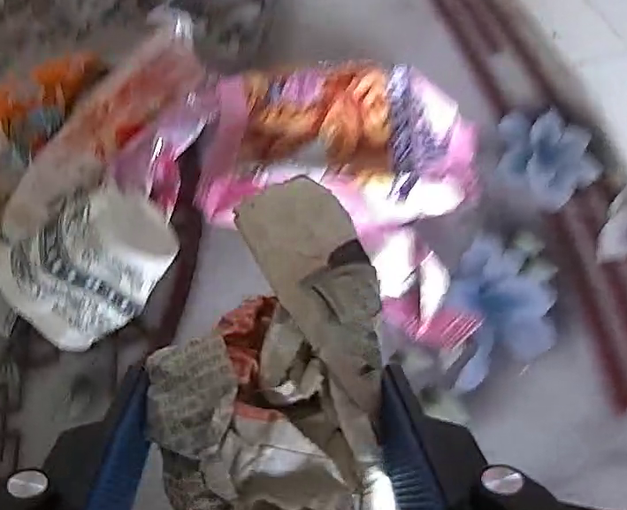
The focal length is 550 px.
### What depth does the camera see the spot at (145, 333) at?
about 0.281 m

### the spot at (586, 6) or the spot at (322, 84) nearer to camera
the spot at (322, 84)

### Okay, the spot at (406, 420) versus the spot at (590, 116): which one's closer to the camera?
the spot at (406, 420)

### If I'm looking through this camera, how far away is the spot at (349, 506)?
about 0.100 m

